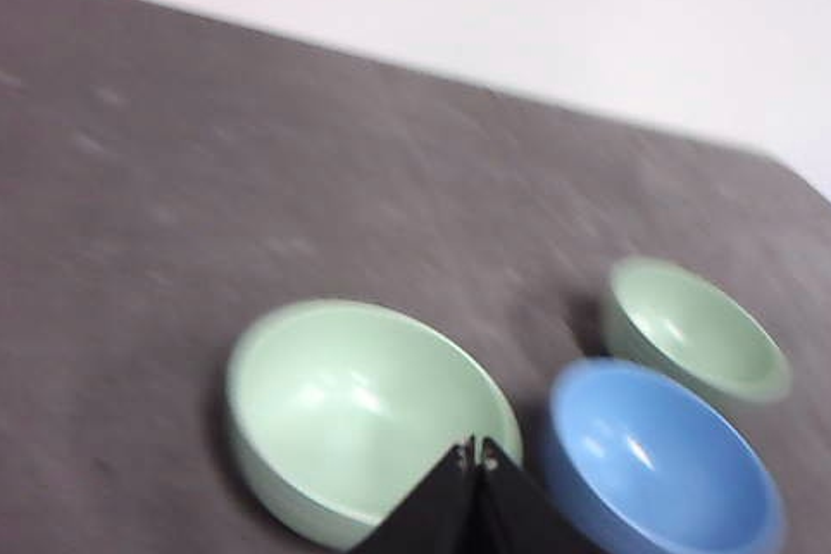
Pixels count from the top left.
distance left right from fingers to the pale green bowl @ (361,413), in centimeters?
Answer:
Left 6.1 cm
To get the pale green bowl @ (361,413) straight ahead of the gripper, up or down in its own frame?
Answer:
Down
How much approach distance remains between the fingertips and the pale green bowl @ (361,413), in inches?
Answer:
10.2 in
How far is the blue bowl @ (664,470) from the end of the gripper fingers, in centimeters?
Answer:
37.9 cm
